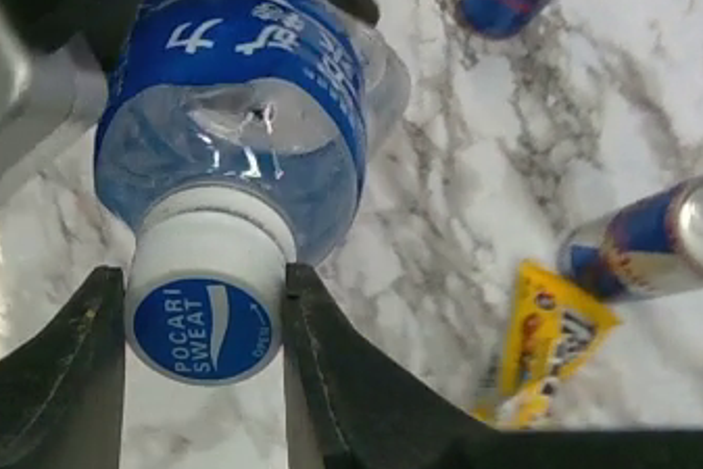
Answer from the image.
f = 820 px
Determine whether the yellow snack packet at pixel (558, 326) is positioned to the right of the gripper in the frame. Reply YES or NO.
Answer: YES.
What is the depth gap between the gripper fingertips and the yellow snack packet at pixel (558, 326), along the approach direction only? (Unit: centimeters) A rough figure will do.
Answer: 15 cm.
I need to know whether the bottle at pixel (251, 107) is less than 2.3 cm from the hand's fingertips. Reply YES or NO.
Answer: NO.
